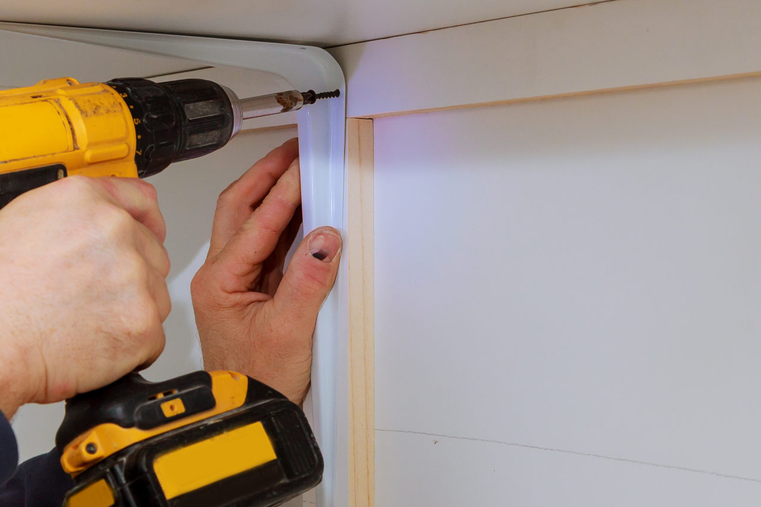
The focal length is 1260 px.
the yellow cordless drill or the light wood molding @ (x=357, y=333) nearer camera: yellow cordless drill
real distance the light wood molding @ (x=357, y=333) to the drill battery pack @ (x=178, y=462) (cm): 15
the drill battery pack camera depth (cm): 50
